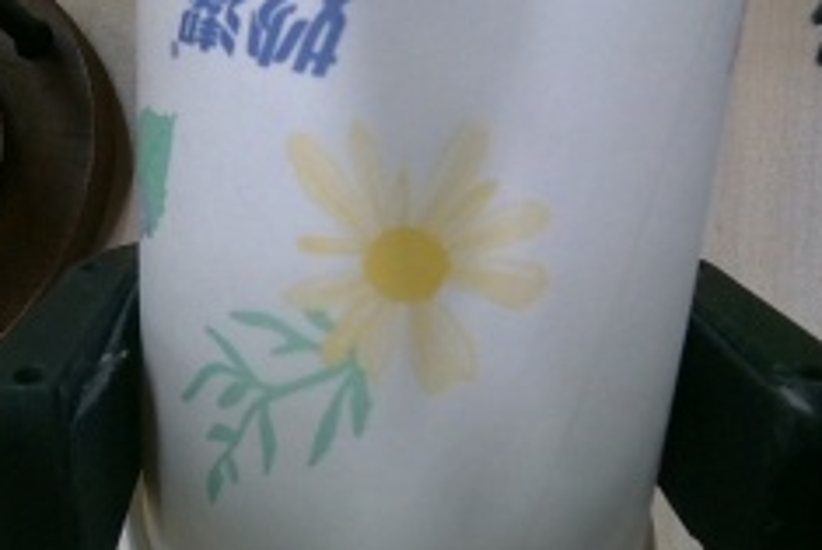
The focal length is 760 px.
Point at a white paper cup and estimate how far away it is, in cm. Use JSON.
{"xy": [411, 246], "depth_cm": 5.0}
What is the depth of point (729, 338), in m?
0.068
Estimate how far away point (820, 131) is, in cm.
15.1
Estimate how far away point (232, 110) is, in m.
0.051
